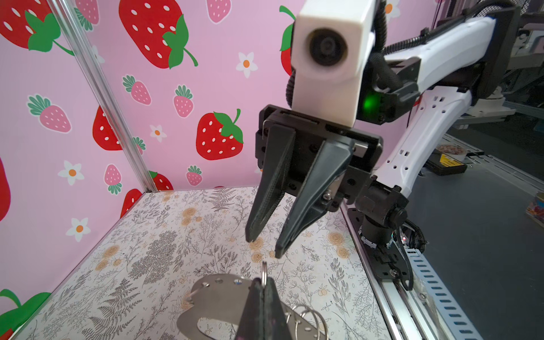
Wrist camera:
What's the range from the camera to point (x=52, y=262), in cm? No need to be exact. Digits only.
47
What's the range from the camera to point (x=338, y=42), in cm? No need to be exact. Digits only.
9
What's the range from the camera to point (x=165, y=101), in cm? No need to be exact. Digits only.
63
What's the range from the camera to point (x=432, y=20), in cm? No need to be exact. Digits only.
49
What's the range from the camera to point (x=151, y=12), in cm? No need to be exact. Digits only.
51
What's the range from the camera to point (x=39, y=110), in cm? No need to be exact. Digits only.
47
